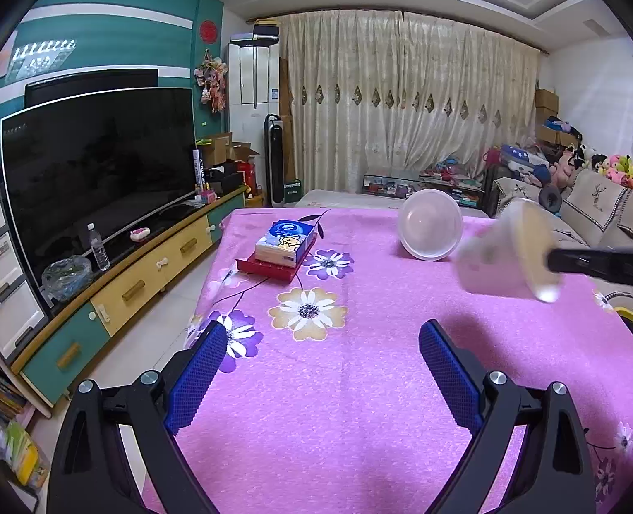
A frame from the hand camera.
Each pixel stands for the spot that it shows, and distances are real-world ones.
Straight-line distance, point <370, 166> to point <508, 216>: 280.2 cm.
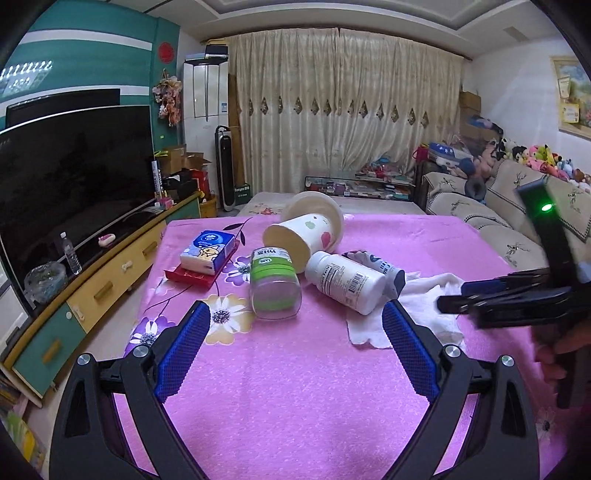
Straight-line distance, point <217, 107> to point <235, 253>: 240.7 cm.
